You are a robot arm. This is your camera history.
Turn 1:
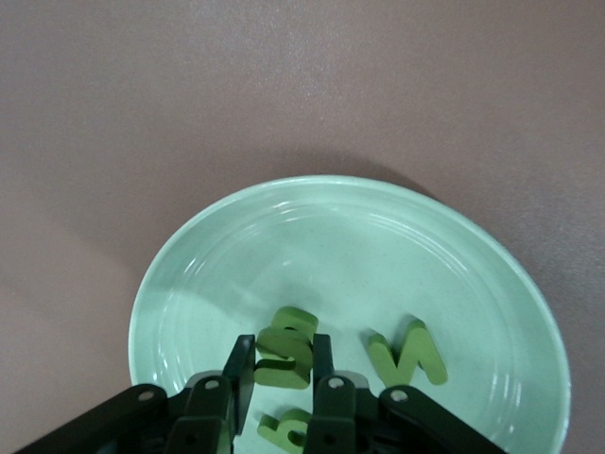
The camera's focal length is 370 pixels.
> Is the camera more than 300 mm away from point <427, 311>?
Nope
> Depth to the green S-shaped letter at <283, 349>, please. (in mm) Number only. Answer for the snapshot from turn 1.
159
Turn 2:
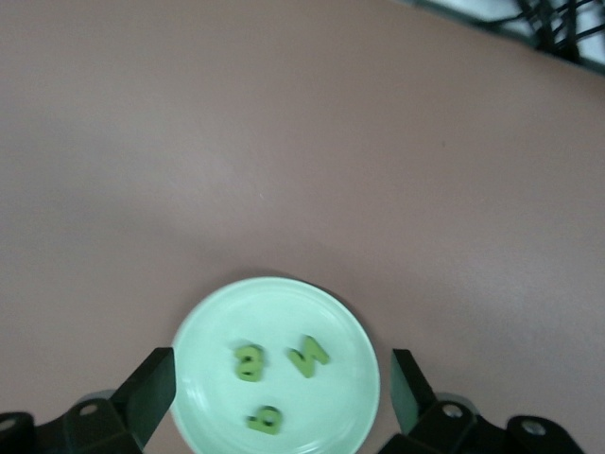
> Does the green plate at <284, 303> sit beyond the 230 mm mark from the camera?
Yep
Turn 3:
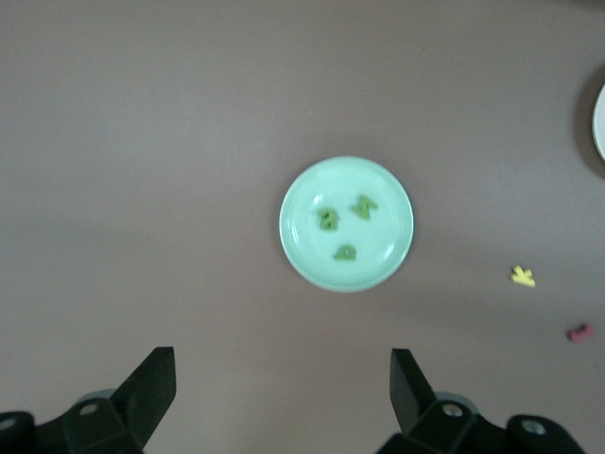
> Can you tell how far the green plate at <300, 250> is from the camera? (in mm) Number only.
571
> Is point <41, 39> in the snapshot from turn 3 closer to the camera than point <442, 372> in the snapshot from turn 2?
Nope
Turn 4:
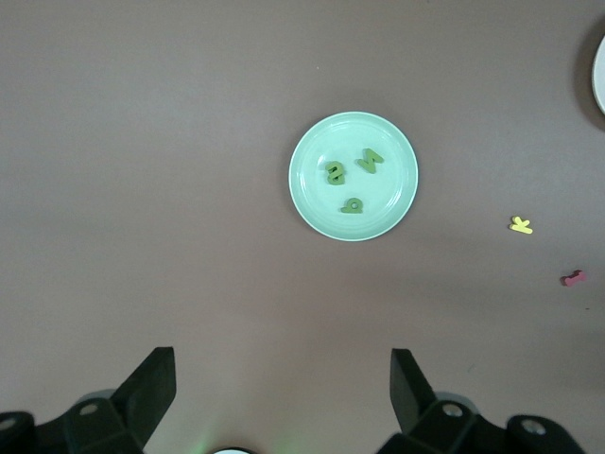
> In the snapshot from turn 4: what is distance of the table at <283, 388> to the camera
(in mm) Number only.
670
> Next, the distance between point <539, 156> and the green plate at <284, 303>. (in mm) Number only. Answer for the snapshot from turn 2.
287
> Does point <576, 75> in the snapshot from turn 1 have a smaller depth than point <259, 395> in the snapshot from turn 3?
Yep
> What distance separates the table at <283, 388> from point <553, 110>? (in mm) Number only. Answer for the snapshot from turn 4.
644
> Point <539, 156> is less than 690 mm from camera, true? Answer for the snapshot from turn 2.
Yep
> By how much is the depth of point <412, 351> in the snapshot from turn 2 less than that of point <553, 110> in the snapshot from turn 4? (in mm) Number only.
197
